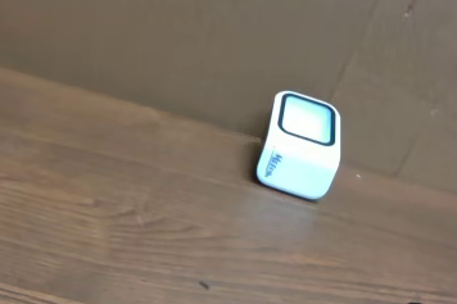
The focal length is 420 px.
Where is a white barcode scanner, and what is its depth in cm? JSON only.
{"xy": [299, 160], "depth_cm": 48.4}
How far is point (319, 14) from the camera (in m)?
0.546
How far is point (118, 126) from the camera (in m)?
0.545
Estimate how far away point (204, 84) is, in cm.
61.1
